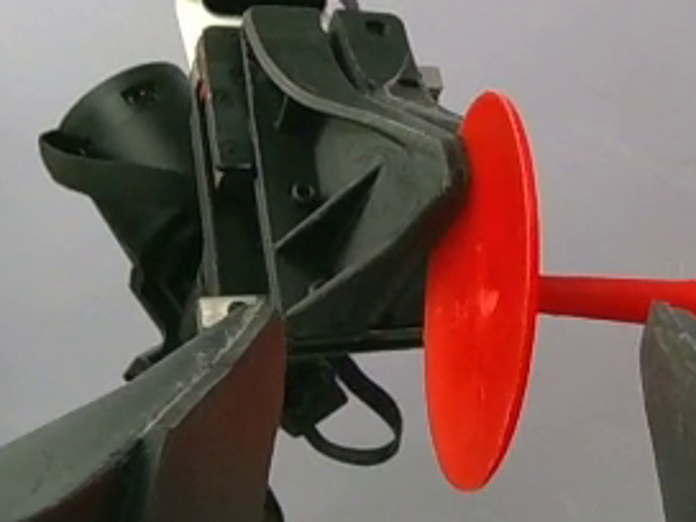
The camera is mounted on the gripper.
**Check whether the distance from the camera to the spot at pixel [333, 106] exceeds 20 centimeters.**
yes

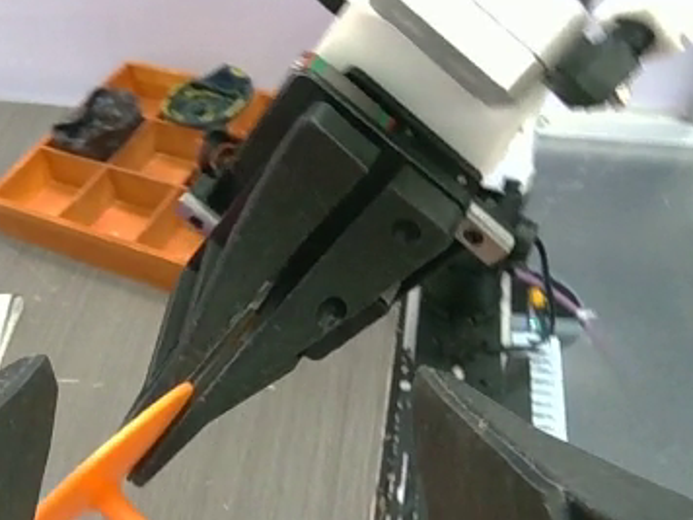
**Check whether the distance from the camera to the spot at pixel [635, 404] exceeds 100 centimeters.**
no

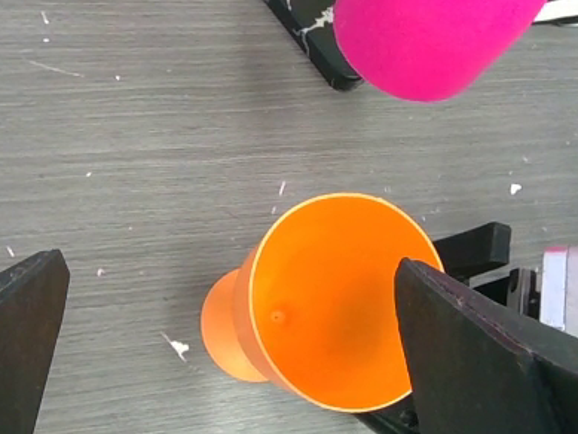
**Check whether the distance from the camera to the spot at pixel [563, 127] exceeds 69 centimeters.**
no

